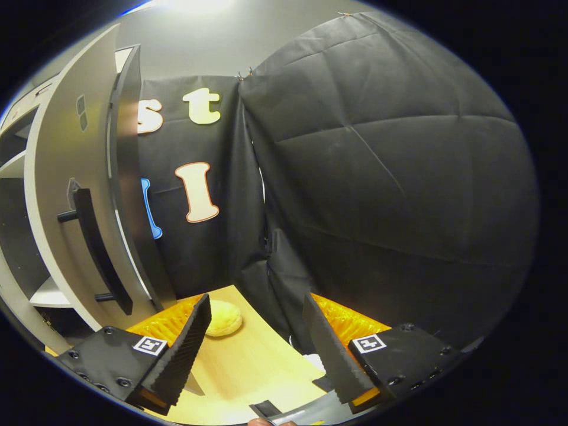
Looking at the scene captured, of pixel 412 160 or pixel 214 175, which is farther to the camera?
pixel 214 175

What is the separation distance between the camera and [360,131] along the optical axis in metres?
0.464

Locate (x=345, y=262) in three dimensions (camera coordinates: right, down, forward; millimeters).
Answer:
(230, 202, 661)

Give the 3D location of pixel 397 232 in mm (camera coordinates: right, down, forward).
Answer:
(318, 57, 462)

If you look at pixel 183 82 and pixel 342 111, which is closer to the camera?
pixel 342 111

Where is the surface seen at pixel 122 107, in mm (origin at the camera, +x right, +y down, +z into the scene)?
(-335, -270, 239)

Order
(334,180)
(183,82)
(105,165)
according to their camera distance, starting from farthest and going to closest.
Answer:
(183,82)
(334,180)
(105,165)

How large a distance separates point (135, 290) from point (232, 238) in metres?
0.686

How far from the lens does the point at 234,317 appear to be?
1.819 ft

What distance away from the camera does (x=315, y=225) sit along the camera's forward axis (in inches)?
29.58

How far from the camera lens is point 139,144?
0.612 meters

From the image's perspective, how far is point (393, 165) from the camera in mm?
422

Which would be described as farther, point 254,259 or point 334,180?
point 254,259

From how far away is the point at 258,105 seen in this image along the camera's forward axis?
0.791 metres

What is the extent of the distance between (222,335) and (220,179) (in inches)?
30.82

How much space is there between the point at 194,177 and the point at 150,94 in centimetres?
58.3

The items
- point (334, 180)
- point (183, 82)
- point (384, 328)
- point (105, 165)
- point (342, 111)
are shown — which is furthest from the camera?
point (183, 82)

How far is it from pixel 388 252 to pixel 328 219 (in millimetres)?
258

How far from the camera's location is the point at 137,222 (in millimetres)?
373

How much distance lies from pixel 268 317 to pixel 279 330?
143mm

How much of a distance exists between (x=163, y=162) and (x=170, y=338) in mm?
850

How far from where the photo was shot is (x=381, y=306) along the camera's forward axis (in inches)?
21.58

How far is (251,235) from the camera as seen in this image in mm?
969
